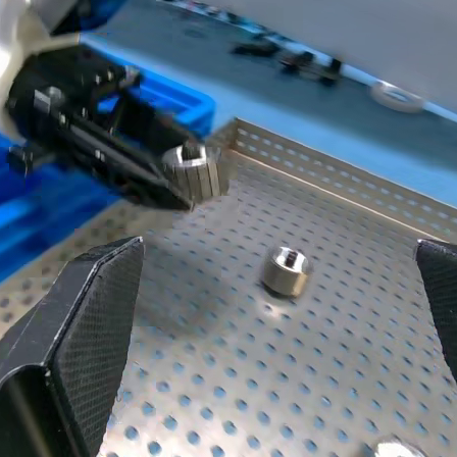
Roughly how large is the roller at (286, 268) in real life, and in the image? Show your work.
True size ≈ 3.6 cm
Opposite edges: (277, 293), (294, 249)
Size in the image = √((294 - 277)² + (293 - 249)²) = 47 px
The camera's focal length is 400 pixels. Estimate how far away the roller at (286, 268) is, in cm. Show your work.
Distance from the camera = focal length · true size / size in the image = 400 · 3.6 / 47 = 30.6 cm
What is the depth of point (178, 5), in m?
0.931
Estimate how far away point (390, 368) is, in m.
0.275
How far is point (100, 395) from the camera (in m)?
0.073
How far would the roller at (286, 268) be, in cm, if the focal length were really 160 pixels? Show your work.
Distance from the camera = focal length · true size / size in the image = 160 · 3.6 / 47 = 12.3 cm
